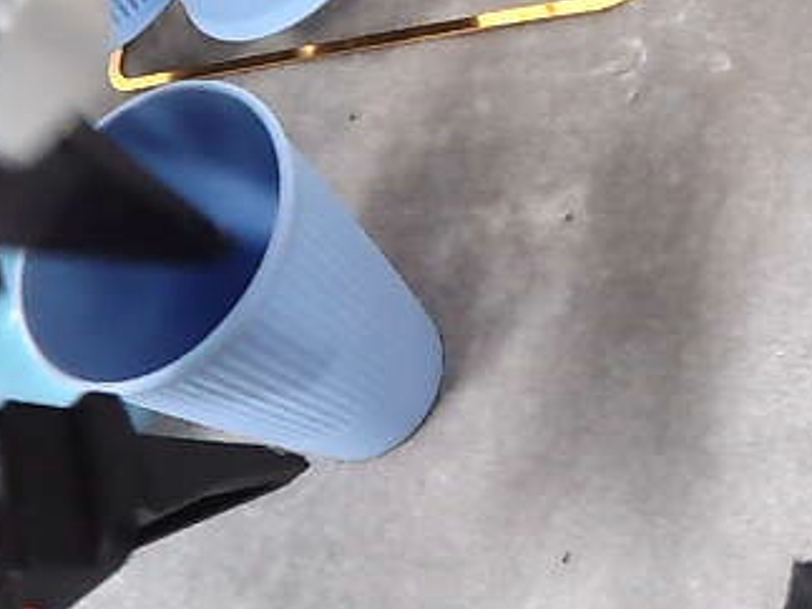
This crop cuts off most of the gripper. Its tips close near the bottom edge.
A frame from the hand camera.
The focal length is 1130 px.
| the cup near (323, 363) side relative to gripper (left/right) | left |
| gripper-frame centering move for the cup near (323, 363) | left by 0.021 metres / down by 0.036 metres |
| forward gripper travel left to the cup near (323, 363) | 0.153 metres |
